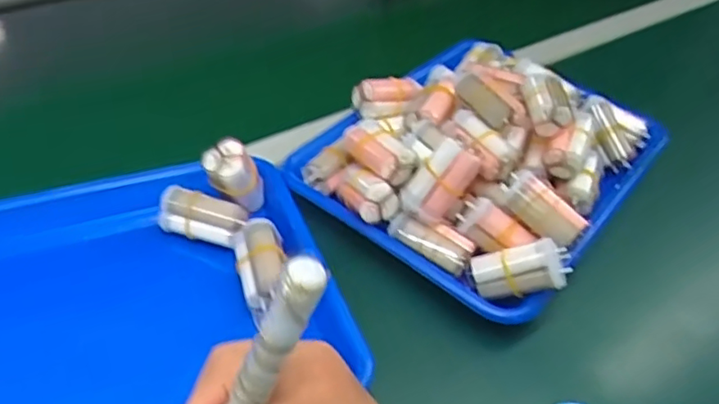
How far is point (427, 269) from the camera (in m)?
0.52
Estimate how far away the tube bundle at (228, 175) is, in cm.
49.9
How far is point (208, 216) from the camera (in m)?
0.47
